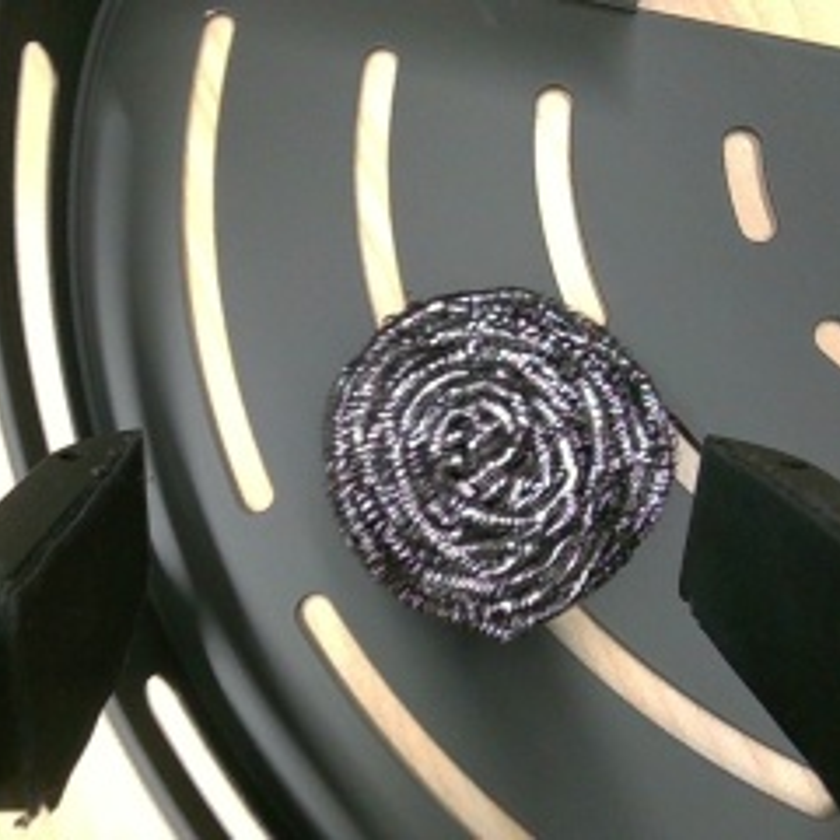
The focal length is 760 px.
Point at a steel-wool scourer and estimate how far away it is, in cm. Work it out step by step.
Location: (502, 460)
Opposite edges: (373, 336), (611, 574)
Apparent span = √((611 − 373)² + (574 − 336)²) = 337 px
Real span ≈ 5.5 cm
Distance from the camera = focal length × real span / apparent span = 760 × 5.5 / 337 = 12.4 cm
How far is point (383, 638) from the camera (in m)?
0.16
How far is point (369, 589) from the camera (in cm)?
16.0
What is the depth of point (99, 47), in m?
0.18
